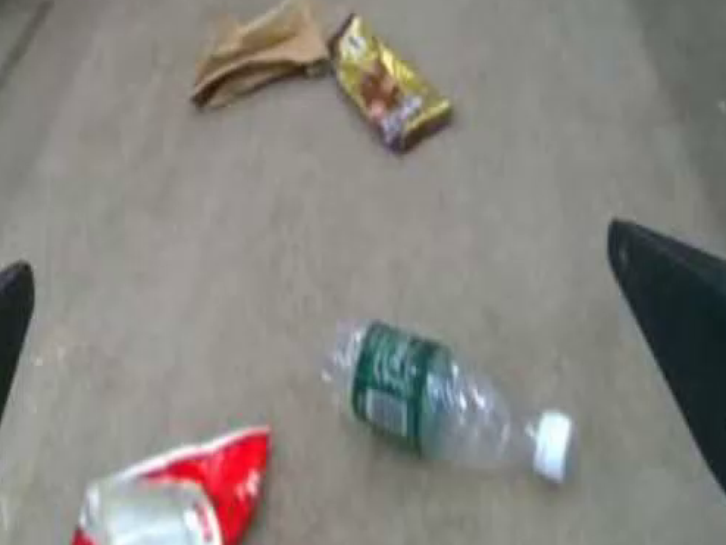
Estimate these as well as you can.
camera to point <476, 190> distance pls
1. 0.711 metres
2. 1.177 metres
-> 1
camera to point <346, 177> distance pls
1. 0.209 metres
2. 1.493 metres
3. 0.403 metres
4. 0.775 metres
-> 4
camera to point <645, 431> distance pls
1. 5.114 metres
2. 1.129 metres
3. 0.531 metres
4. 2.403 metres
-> 3
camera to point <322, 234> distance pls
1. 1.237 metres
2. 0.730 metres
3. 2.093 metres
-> 2
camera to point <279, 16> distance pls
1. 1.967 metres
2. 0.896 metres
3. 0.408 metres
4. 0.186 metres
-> 2
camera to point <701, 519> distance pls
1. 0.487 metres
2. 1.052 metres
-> 1
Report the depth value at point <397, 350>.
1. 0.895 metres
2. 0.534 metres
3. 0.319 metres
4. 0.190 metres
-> 2
